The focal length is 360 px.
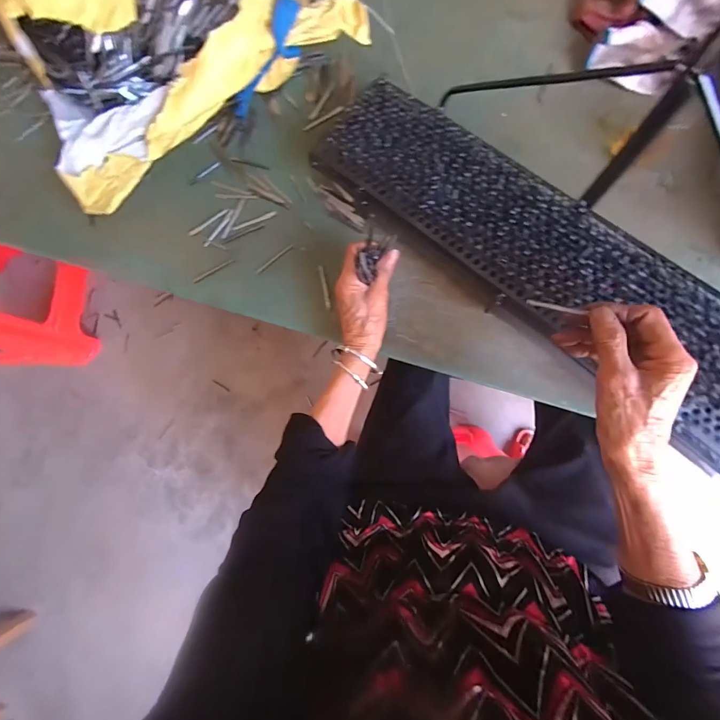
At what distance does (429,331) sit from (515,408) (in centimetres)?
63.8

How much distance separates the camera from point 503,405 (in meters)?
1.01

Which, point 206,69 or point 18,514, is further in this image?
point 18,514

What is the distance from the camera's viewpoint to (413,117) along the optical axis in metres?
0.43

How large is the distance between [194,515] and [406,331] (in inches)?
38.57

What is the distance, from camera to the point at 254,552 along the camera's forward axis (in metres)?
0.30

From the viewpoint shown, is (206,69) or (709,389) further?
(206,69)

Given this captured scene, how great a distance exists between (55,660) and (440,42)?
5.954 ft

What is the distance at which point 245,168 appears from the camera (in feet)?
1.76

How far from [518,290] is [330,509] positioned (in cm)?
30.6

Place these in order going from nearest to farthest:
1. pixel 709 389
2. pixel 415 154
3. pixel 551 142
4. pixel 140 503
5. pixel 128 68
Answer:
pixel 709 389 → pixel 415 154 → pixel 128 68 → pixel 551 142 → pixel 140 503

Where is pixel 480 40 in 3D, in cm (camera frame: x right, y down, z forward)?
(19.0, -50.2, 54.3)

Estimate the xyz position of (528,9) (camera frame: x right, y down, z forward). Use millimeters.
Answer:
(262, -546, 535)

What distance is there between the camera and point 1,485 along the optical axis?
120.6 centimetres

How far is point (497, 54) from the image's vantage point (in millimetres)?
533

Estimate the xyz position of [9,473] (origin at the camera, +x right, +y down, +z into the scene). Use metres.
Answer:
(-1.114, 0.360, 1.202)

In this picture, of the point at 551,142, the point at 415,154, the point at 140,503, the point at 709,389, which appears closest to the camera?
the point at 709,389

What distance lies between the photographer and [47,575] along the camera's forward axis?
1131 mm

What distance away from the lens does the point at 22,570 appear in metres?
1.19

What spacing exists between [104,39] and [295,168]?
0.911 ft

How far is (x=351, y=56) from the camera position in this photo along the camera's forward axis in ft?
1.78

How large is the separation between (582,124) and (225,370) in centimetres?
103.5

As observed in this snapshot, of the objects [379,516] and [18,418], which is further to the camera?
[18,418]
